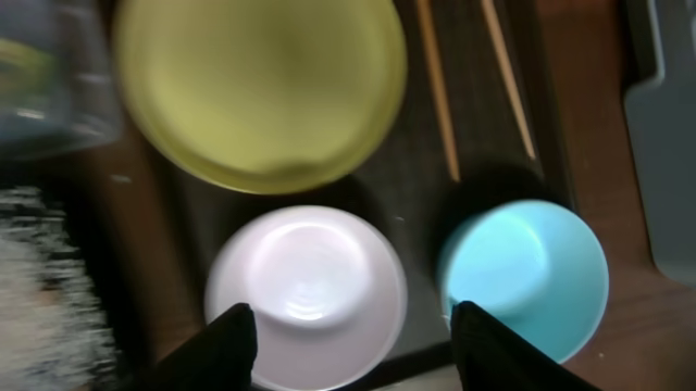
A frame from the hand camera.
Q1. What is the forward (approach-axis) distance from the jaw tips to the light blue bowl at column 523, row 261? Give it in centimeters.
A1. 15.8

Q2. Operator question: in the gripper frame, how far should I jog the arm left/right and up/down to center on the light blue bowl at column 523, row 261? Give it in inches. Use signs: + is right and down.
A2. 5.4, 3.9

